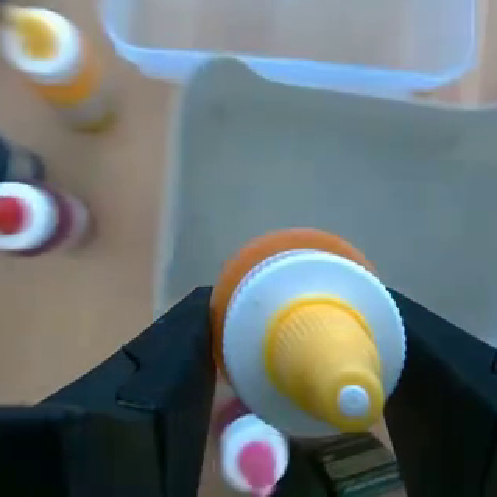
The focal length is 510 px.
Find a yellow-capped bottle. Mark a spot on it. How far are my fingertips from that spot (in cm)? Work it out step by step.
Where the fingertips would meet: at (291, 310), depth: about 11.0 cm
Yellow-capped bottle: at (47, 50), depth: about 19.7 cm
Ahead = object depth - fingertip depth = 19.7 - 11.0 = 8.7 cm
Right of the fingertips: about -8.7 cm
Down from the fingertips: about -8.6 cm
Total distance = sqrt(ahead^2 + right^2 + down^2) = sqrt(8.7^2 + (-8.7)^2 + (-8.6)^2) = 15.0 cm
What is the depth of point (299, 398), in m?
0.07
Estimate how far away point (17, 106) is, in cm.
29.2
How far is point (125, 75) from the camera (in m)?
0.30
